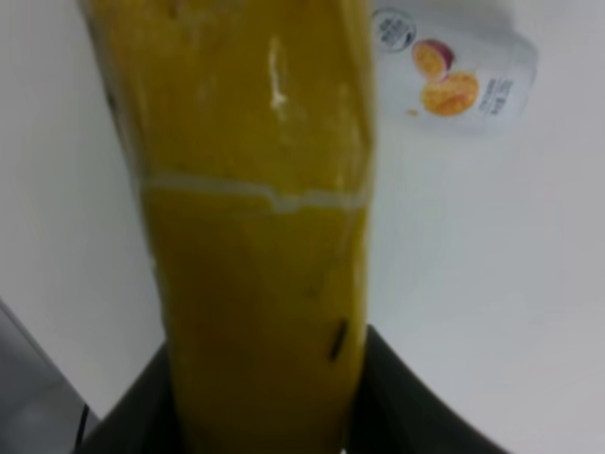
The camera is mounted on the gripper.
1. The spot at pixel <521, 258> and the spot at pixel <2, 398>: which is further from the camera?
the spot at pixel <2, 398>
2. depth of the spot at pixel <497, 188>
30.2 centimetres
3. Tell me which of the spot at pixel <372, 126> and the spot at pixel <41, 308> is more distant from the lens.
the spot at pixel <41, 308>
4. Say the depth of the spot at pixel <465, 288>.
31.2 centimetres
5. At what distance from the camera does the spot at pixel <117, 183> appear?
30.6 centimetres
6. Measure the spot at pixel <41, 308> to the spot at pixel <117, 183>, straight line.
8.3 centimetres
